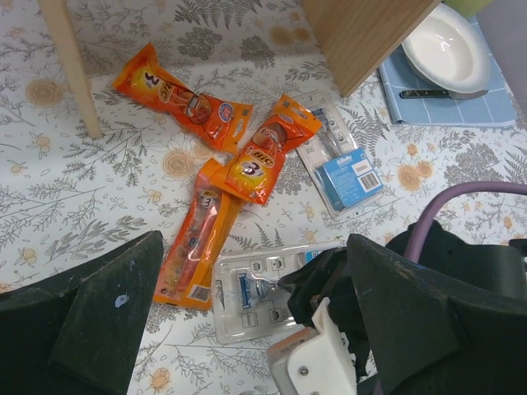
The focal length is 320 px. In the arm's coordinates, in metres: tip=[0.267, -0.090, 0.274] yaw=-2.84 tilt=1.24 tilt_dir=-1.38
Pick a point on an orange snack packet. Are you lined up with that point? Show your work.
Orange snack packet: pixel (249, 177)
Spot straight below the gripper: (191, 282)
Error right in the picture ≈ 0.062 m
Error up in the picture ≈ 0.128 m
Picture right, in the arm's axes = (cos(yaw), sin(yaw)) = (cos(-2.84), sin(-2.84)) = (-0.955, -0.297)
Picture up, in the arm's axes = (-sin(yaw), cos(yaw)) = (0.297, -0.955)
Move = error right × picture right + error up × picture up = 0.062 × (-0.955, -0.297) + 0.128 × (0.297, -0.955) = (-0.021, -0.141) m
New position = tip + move = (0.267, -0.090) + (-0.021, -0.141) = (0.246, -0.231) m
Length of the move = √((-0.021)² + (-0.141)²) = 0.143 m
Lined up (within 0.02 m)? 0.143 ≥ 0.02, so no
